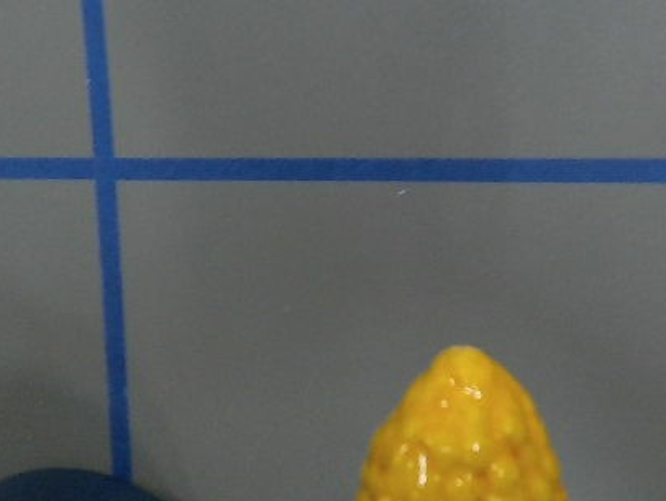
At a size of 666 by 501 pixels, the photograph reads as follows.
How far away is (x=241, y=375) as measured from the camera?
13.17 inches

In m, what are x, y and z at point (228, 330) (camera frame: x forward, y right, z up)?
(0.333, -0.045, -0.034)

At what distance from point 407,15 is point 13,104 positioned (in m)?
0.18

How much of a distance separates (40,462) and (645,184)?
293 millimetres

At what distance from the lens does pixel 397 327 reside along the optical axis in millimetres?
316

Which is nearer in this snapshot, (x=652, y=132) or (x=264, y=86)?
(x=652, y=132)

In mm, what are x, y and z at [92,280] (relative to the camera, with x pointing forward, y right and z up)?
(343, -105, -13)

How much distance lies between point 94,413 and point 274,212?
125 millimetres

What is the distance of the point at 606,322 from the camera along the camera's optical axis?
29.7cm

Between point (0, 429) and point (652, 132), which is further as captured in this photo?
point (0, 429)

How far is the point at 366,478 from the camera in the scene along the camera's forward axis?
6.34 inches

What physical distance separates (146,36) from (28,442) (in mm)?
192

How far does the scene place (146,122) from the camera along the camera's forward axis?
0.33m

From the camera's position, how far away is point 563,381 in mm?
304

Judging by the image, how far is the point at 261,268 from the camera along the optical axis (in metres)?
0.33

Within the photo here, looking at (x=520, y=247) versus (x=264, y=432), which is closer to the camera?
(x=520, y=247)

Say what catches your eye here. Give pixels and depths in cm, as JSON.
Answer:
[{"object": "corn", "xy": [466, 488], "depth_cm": 14.5}]

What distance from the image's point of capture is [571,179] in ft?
0.95
